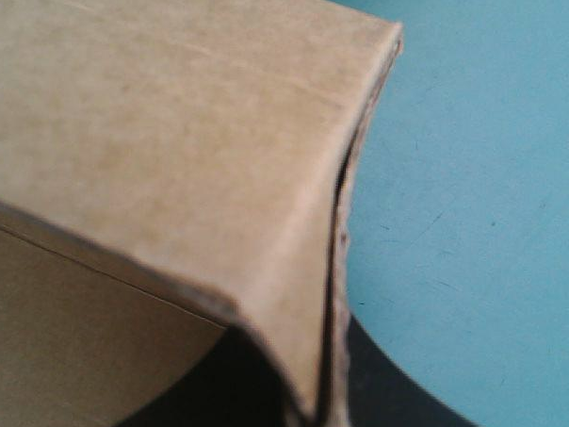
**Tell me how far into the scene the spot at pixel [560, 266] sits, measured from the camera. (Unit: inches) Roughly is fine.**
13

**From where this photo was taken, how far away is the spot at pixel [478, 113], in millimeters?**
337

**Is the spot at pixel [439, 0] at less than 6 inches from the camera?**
no

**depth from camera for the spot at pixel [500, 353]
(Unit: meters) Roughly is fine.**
0.32

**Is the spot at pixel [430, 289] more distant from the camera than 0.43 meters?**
no

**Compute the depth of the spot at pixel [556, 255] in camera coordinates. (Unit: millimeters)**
322

